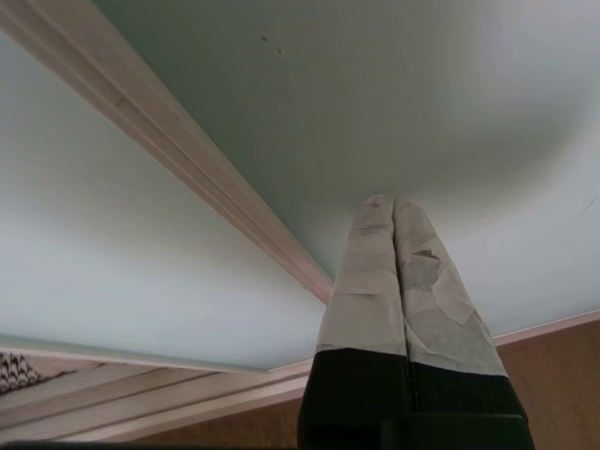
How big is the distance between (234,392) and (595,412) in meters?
0.62

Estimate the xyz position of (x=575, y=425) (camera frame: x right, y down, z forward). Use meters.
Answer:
(0.461, 0.337, 0.654)

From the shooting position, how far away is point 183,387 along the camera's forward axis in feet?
2.60

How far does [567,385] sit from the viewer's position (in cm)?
67.8

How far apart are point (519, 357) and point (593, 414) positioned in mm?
144

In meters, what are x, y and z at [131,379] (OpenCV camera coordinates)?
(-0.311, 0.289, 0.826)

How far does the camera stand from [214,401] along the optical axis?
0.77 m

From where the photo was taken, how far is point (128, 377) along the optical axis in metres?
0.83

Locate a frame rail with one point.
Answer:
(189, 163)

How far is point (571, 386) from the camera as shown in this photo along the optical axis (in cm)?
67.5

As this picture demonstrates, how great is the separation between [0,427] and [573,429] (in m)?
1.03

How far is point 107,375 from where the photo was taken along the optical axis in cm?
83.6

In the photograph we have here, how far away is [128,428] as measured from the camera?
0.79 metres

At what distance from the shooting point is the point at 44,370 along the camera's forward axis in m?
0.75
